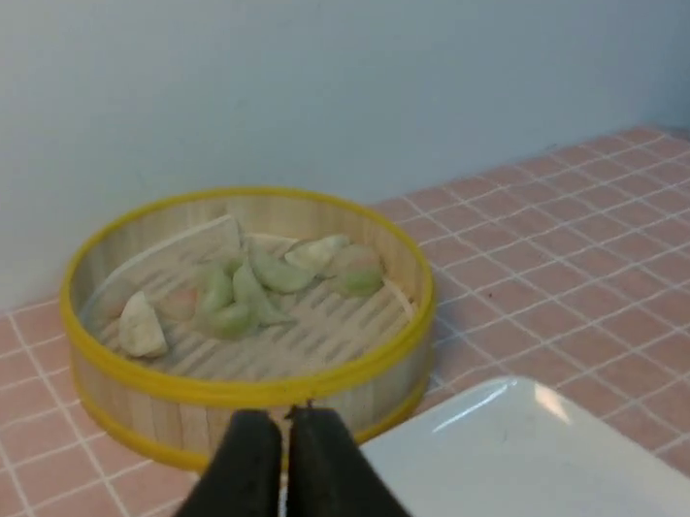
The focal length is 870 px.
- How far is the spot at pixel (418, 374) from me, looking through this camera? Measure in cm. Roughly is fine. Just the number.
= 57
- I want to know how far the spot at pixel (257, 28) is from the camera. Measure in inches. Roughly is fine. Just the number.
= 26
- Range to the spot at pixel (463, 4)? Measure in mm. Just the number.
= 777
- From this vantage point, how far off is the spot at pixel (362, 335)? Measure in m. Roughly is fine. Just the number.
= 0.61
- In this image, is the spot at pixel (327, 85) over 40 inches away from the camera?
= no
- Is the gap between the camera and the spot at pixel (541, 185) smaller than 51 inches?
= yes
